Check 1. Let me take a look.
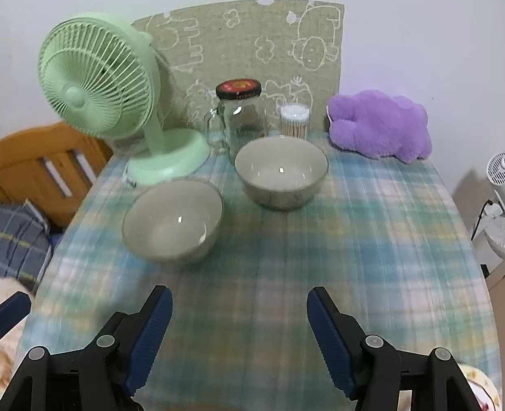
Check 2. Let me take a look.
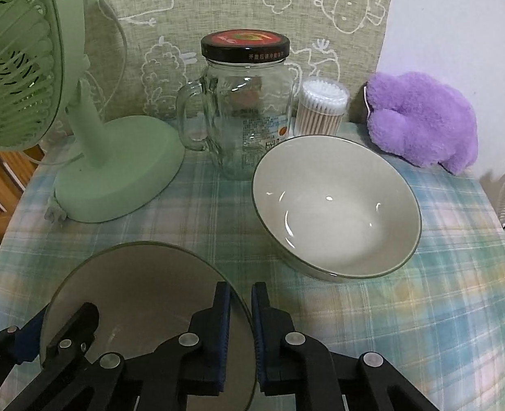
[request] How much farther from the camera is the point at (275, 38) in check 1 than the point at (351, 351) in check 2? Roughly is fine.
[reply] 0.23 m
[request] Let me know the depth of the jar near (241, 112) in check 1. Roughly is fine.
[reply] 0.37 m
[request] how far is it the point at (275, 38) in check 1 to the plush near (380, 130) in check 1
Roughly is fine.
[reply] 0.26 m
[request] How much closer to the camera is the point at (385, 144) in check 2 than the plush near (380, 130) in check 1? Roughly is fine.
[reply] 0.12 m
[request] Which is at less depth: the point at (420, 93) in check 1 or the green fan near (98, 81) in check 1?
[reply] The green fan near (98, 81) in check 1
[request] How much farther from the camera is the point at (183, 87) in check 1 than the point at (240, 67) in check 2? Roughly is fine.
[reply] 0.31 m
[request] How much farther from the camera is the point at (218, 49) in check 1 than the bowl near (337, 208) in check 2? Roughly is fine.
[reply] 0.20 m
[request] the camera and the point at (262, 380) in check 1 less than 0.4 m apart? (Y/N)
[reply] Y
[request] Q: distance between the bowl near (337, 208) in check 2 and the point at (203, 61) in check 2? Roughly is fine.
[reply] 0.24 m
